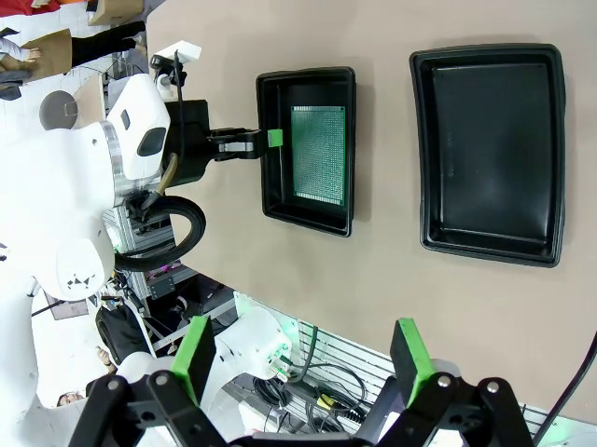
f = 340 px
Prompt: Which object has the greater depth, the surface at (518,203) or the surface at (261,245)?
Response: Looks like the surface at (261,245).

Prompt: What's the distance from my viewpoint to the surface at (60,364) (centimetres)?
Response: Maybe 220.7 cm.

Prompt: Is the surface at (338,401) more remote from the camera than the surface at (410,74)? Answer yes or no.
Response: yes

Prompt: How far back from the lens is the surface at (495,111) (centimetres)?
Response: Somewhere near 25.3 cm.

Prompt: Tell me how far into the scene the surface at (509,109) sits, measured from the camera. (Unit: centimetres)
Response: It's 24.3 cm away.

